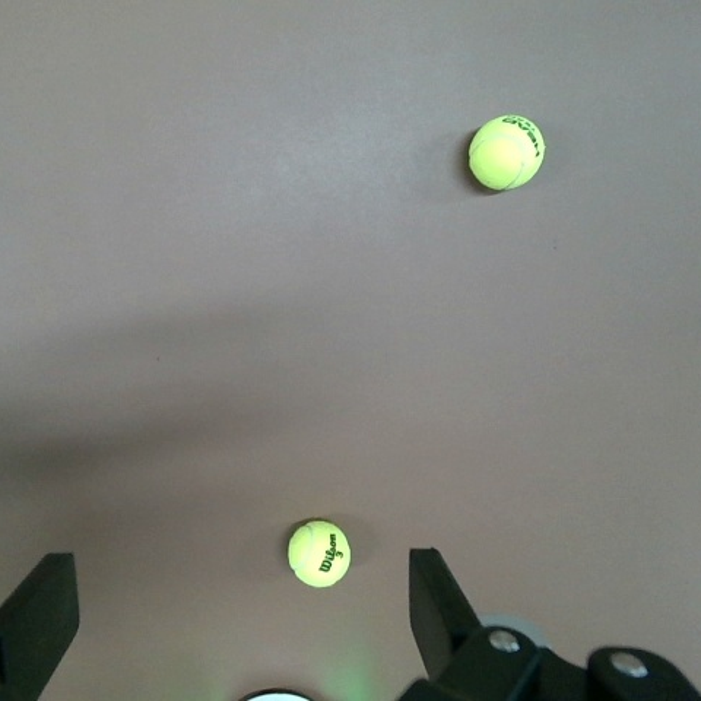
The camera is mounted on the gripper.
For my lab report, what is the width of the yellow-green tennis ball located at 506,149, in centimeters? Just the number.
6.6
Distance of the yellow-green tennis ball located at 506,149 from the lens, in centimeters? Just the number.
51.2
